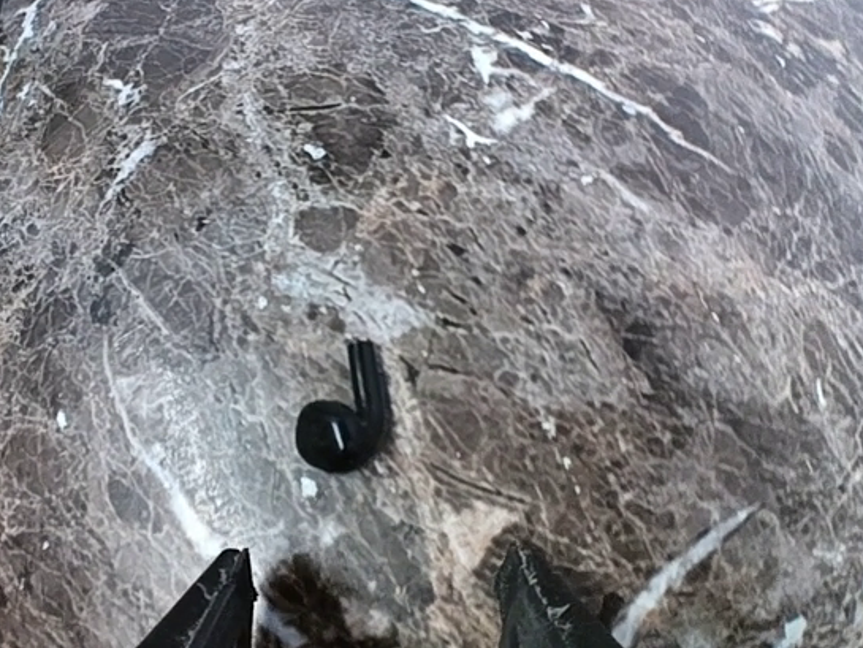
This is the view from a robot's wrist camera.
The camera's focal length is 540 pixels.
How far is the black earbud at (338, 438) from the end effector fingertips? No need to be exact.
about 3 centimetres
